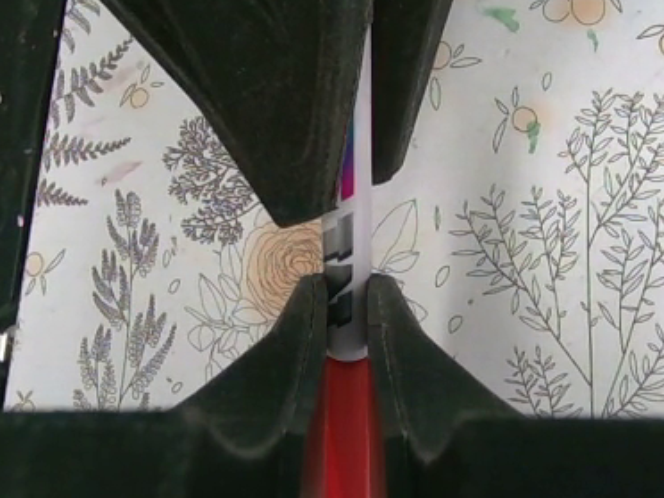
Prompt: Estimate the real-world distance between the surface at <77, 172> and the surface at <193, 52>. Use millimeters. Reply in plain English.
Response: In the real scene, the surface at <77, 172> and the surface at <193, 52> are separated by 164 mm, point to point.

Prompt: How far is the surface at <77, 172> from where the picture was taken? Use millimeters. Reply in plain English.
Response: The surface at <77, 172> sits 263 mm from the camera.

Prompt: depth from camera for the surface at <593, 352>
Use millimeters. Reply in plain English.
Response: The surface at <593, 352> sits 211 mm from the camera.

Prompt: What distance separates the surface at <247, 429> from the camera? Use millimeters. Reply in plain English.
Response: The distance between the lens and the surface at <247, 429> is 74 mm.

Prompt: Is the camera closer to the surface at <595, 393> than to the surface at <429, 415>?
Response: no

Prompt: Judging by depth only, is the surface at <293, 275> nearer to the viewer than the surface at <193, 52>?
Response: no

